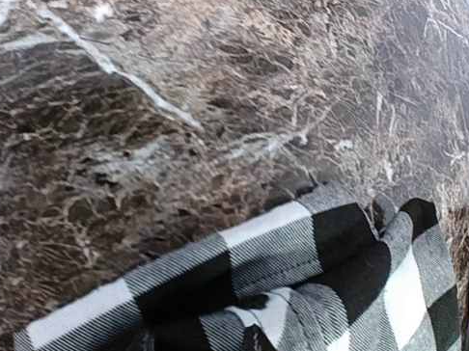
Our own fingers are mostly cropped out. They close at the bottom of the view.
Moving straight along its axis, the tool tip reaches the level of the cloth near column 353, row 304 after 16 millimeters.
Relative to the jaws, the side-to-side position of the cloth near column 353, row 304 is 59 millimeters to the right.
